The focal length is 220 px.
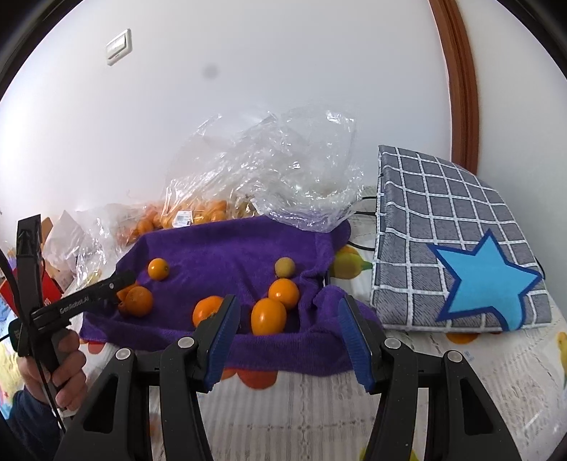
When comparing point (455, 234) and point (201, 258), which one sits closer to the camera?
point (455, 234)

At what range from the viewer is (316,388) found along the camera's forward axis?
0.478ft

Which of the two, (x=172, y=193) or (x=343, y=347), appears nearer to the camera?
(x=343, y=347)

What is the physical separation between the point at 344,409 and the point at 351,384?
0.02 m

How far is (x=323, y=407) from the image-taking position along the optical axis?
0.13 meters

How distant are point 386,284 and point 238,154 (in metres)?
0.36

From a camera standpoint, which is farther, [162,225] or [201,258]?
[162,225]

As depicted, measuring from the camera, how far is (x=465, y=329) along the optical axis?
5.28 inches

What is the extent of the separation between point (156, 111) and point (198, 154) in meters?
0.19

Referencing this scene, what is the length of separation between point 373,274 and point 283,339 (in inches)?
4.77

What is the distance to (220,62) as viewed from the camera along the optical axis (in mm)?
367

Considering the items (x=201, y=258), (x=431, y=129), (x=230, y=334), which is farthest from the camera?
(x=431, y=129)

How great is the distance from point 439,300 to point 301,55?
1.592 feet

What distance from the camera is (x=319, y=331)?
155 millimetres

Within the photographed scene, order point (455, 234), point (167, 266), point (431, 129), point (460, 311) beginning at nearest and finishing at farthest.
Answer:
point (460, 311) < point (455, 234) < point (167, 266) < point (431, 129)

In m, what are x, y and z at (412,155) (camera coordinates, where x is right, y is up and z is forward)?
(0.227, 0.136, 0.332)

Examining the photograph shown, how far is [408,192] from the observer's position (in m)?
0.28

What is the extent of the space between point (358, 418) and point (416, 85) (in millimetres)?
584

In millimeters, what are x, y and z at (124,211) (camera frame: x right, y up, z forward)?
(-371, 49, 423)

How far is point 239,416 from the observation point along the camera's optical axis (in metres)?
0.13

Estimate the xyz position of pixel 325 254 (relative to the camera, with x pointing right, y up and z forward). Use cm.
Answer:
(4.4, -2.6, 23.1)

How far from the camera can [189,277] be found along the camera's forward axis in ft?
0.95

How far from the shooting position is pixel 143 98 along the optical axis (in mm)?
397
